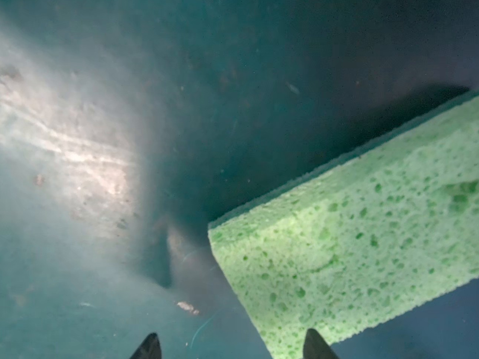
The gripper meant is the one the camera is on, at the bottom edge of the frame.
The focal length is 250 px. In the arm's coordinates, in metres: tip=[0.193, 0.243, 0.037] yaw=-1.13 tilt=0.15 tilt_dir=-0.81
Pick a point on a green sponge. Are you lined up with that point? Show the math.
Green sponge: at (407, 219)
Where the gripper would land: (215, 291)
Error right in the image ≈ 0.066 m
Error up in the image ≈ 0.044 m
Image right, in the arm's axes = (cos(yaw), sin(yaw)) = (cos(-1.13), sin(-1.13)) = (0.427, -0.904)
Image up, in the arm's axes = (-sin(yaw), cos(yaw)) = (0.904, 0.427)
Move = error right * image right + error up * image up = 0.066 * (0.427, -0.904) + 0.044 * (0.904, 0.427) = (0.068, -0.041) m
New position = tip + move = (0.193, 0.243) + (0.068, -0.041) = (0.261, 0.202) m
Distance to move = sqrt(0.068^2 + (-0.041)^2) = 0.079 m
Lined up (within 0.02 m)? 0.079 >= 0.02, so no
